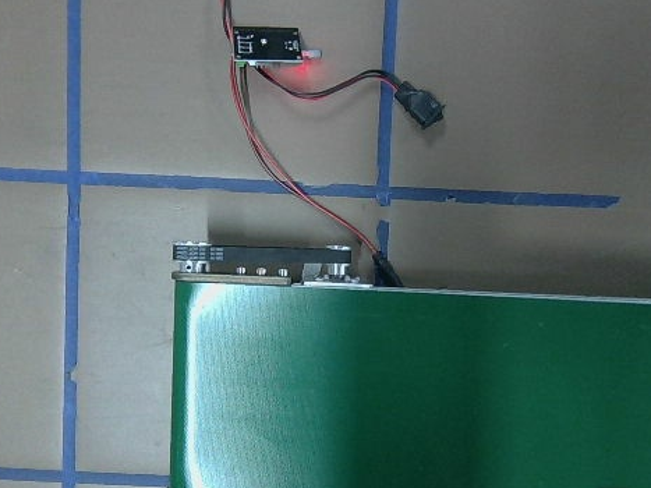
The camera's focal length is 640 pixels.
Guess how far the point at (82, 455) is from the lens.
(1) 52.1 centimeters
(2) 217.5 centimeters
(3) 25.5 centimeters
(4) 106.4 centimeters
(1) 52.1 centimeters
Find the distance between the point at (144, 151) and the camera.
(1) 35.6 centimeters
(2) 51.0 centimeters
(2) 51.0 centimeters
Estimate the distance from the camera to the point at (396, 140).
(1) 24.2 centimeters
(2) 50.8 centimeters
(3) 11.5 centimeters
(2) 50.8 centimeters
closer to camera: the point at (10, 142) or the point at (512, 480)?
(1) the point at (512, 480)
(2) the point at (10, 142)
(1) the point at (512, 480)
